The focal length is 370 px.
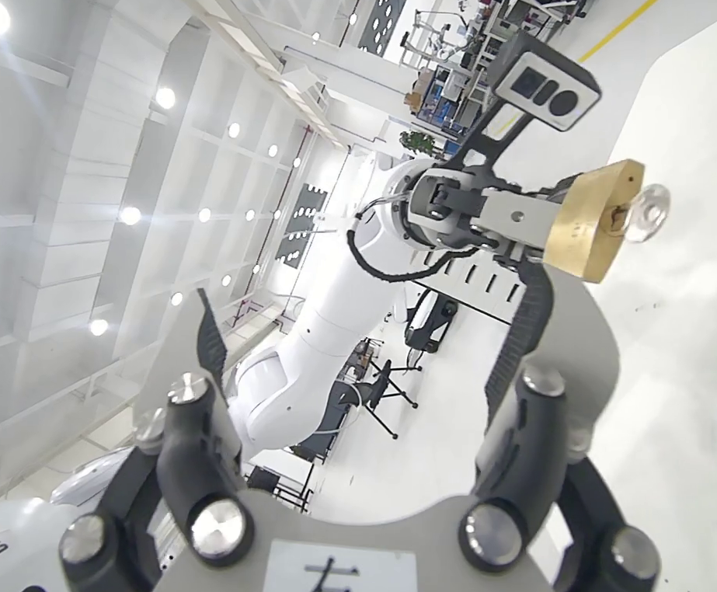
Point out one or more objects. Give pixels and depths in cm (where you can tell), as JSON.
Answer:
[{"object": "brass lock", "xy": [592, 220], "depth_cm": 14.1}, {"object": "key", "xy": [643, 213]}]

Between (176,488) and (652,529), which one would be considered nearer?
(176,488)

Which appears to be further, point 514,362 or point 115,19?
point 115,19

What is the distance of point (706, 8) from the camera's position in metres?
1.583

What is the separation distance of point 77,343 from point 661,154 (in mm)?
4840

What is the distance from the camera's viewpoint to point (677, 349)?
309mm

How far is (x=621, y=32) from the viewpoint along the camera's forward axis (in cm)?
244.6

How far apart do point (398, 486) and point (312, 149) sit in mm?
5378

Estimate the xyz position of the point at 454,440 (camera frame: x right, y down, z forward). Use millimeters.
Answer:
(691, 1005, 2606)

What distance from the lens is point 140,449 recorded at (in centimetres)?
7.9

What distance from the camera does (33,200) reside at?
300.0 centimetres

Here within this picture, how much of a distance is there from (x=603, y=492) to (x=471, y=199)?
14.7 cm

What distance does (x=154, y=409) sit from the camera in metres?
0.086

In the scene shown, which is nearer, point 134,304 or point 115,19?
point 115,19

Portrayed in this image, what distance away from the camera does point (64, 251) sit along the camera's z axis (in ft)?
10.747

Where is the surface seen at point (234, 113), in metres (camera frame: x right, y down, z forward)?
(-1.565, -2.358, 4.672)

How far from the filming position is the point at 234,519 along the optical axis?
0.059 m

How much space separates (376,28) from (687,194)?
23.295 ft
